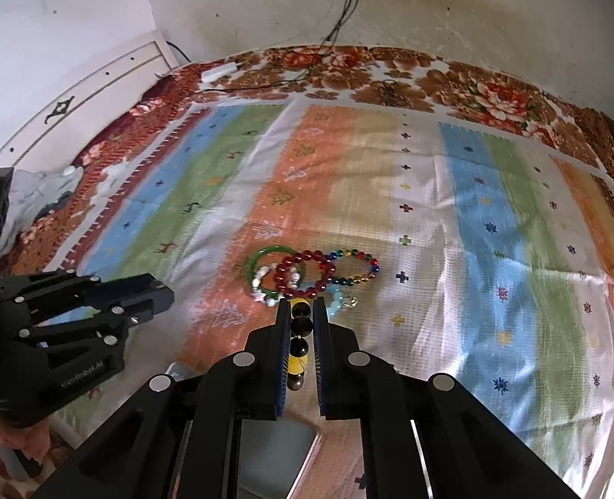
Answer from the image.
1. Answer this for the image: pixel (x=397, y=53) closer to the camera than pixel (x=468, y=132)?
no
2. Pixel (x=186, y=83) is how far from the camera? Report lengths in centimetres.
~80.9 cm
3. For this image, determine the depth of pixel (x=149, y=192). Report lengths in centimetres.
~46.2 cm
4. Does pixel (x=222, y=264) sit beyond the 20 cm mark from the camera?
yes
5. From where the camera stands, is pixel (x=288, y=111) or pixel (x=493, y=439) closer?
pixel (x=493, y=439)
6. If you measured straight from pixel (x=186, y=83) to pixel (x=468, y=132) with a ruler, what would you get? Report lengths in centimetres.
~95.5 cm
